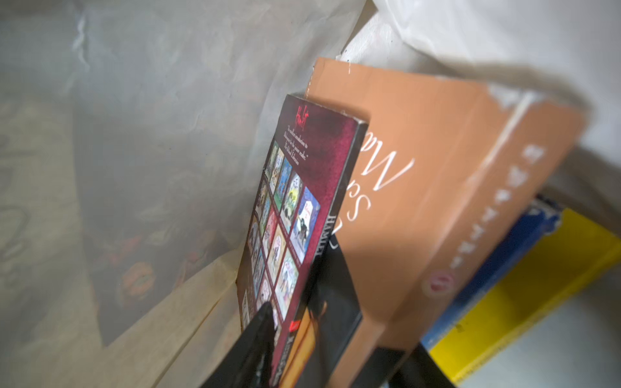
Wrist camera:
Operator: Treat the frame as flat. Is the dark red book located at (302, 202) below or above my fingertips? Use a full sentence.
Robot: The dark red book located at (302, 202) appears above the fingertips in the frame.
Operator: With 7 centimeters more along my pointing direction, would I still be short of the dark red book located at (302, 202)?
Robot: no
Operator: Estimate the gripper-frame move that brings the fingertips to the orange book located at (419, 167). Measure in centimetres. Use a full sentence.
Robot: My fingers reach the orange book located at (419, 167) once I move 2.5 centimeters right, 6.8 centimeters up and 1.1 centimeters back.
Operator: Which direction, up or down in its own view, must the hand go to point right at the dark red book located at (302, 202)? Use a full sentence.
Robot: Judging by the wrist camera, the tool tip reaches alignment with the dark red book located at (302, 202) by moving up.
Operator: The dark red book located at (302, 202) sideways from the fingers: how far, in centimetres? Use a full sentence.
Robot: The arm's lateral step to align the jaws with the dark red book located at (302, 202) is 0.9 centimeters left.
